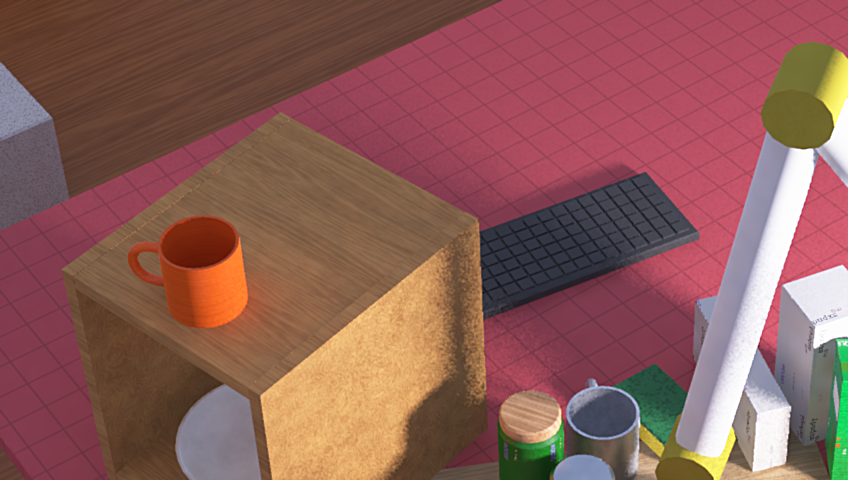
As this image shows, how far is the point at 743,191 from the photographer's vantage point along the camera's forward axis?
2719mm

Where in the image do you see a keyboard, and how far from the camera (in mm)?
(578, 242), 2640 mm

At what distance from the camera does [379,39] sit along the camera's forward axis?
13.244 feet

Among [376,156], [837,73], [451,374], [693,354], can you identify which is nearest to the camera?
[837,73]

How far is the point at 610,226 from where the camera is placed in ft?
8.72

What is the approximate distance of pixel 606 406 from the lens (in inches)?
93.96

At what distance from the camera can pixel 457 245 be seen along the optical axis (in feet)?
7.31

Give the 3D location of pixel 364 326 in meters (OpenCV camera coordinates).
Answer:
(-0.058, 0.085, 2.157)

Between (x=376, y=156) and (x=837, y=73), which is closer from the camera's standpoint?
(x=837, y=73)

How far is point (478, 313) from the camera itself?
2320mm

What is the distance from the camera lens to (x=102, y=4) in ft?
13.65

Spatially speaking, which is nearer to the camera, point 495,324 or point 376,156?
point 495,324

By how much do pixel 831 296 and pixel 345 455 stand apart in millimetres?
538

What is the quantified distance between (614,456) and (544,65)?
29.62 inches

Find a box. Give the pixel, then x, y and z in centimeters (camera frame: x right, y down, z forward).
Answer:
(810, 347), at (40.5, 11.3, 230.8)

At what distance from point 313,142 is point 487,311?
35.1 cm

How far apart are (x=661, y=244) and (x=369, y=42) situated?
1495 mm

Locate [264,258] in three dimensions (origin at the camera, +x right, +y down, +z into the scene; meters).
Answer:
(-0.160, 0.019, 2.209)

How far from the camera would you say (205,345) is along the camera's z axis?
6.960 ft
